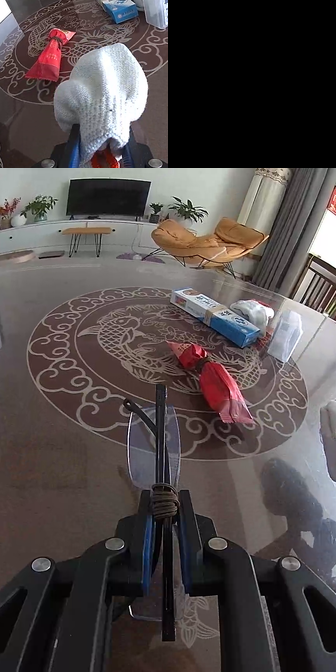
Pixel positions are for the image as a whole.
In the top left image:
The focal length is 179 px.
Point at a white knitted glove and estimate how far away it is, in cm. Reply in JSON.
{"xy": [101, 88], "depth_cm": 10.7}
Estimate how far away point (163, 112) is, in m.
0.164
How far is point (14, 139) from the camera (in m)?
0.183
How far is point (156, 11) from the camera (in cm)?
22.5
